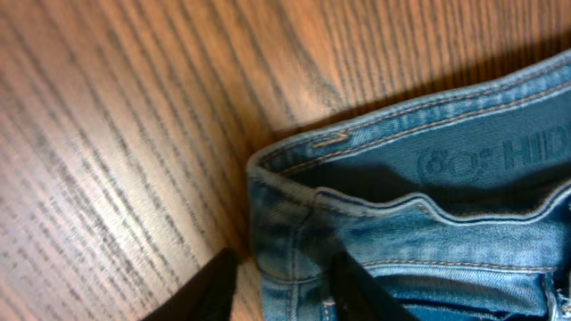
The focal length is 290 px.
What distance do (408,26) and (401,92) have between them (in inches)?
0.77

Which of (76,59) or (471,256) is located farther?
(471,256)

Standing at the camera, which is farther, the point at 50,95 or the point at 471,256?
the point at 471,256

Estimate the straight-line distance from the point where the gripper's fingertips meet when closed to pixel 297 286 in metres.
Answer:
0.009

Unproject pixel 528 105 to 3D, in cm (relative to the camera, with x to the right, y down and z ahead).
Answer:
(7.7, -1.8, 9.1)

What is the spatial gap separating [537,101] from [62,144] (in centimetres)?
14.5

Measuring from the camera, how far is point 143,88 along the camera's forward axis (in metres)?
0.08

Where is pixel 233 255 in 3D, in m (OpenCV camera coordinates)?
(-0.017, 0.030, 0.091)

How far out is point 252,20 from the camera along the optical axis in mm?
80

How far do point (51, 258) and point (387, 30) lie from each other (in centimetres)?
12.6

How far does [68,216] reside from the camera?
8.8cm

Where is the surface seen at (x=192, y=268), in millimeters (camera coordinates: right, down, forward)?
(-32, 37, 99)

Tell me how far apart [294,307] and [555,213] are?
0.09 metres

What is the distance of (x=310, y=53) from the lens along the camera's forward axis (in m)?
0.09

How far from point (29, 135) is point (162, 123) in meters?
0.04

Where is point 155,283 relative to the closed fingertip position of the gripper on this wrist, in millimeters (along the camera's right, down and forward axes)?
(-44, 9, 4)

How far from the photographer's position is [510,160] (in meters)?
0.10

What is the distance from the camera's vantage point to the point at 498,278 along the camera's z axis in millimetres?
102

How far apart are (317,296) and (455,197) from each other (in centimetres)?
5.7

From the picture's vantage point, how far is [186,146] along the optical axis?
0.09 m

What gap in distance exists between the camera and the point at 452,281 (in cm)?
10.2

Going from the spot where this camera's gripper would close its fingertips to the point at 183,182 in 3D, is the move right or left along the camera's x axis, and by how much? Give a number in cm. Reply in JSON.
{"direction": "left", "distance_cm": 3.1}

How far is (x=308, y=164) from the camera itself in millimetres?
91
